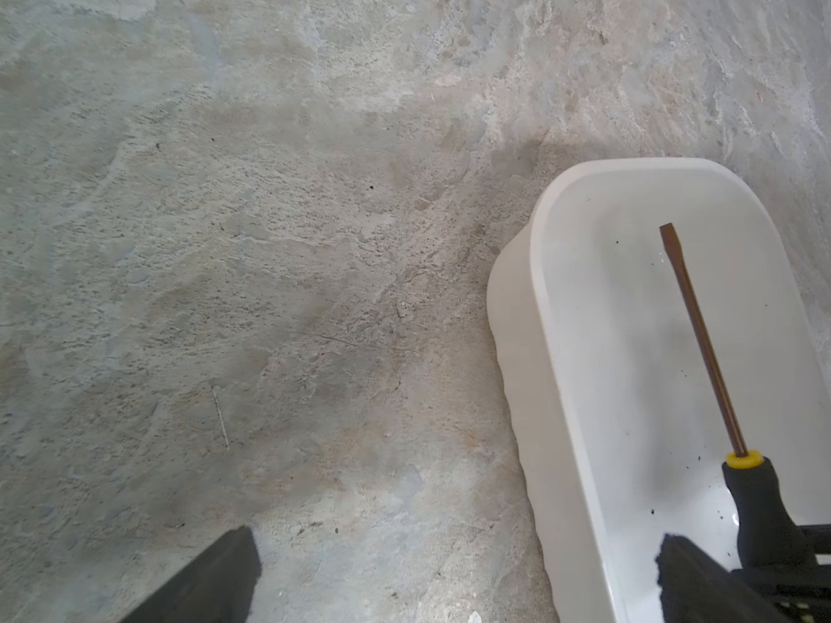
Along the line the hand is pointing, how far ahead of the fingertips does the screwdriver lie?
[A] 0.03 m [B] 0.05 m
[B]
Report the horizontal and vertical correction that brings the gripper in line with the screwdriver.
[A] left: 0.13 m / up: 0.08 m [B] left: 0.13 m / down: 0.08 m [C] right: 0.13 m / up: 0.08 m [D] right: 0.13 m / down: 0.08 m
[D]
